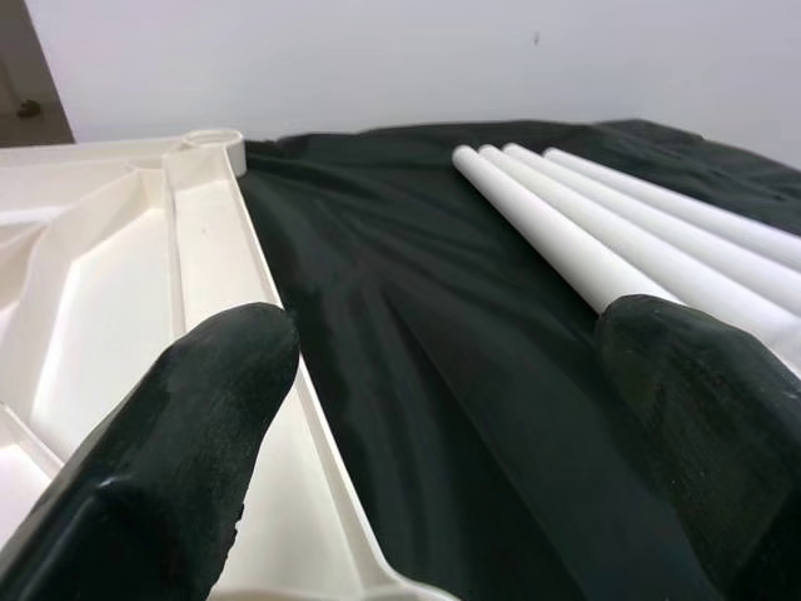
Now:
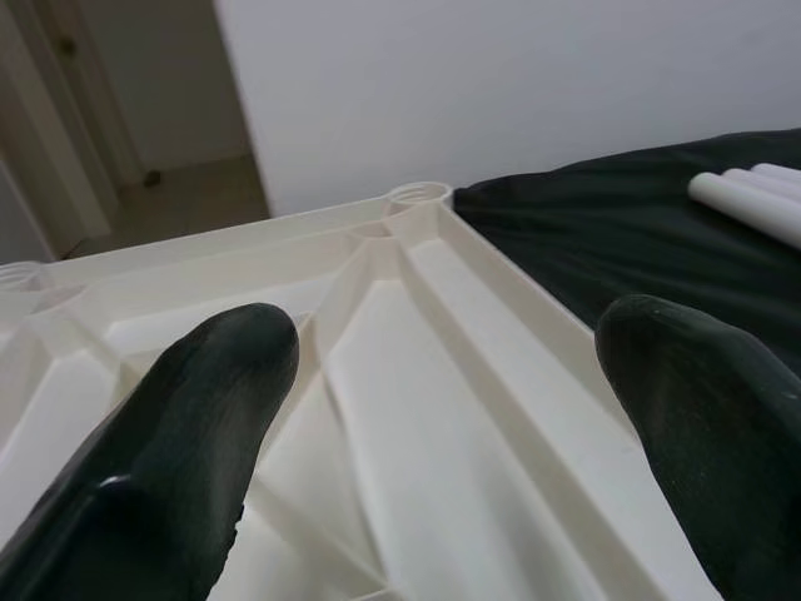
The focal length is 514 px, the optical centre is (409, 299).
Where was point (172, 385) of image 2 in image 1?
on the gripper
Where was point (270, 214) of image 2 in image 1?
[71, 143]
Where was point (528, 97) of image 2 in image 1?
[331, 62]
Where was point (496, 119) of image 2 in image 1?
[300, 79]
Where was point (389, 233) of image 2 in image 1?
[162, 167]
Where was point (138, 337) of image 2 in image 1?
out of view
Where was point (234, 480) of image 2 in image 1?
on the gripper
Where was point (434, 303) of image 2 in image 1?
[176, 226]
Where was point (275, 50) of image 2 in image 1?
out of view
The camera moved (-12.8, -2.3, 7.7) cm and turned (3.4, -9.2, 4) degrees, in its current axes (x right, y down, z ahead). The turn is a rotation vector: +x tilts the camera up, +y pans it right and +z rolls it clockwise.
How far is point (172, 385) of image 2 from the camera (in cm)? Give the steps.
Match in image 1: it moves with the camera, so can't triangulate
Depth ≈ 6.6 cm
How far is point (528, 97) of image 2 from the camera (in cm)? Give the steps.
Match in image 1: (331, 62)
Lens distortion: small
With the camera's turn undone = (331, 62) rotated by (-3.4, 9.2, -4) degrees = (400, 104)
Shift in x = 400 - 528 = -128 px
Pixels from centre = 400 - 409 = -9 px
Depth = (focal length × move right - pixels from centre × move ahead) / shift = (514 × (-12.8) - (-9) × 7.7) / (-128) = (-6579.2 - (-69.3)) / (-128) = -6509.9 / (-128) = 50.9 cm
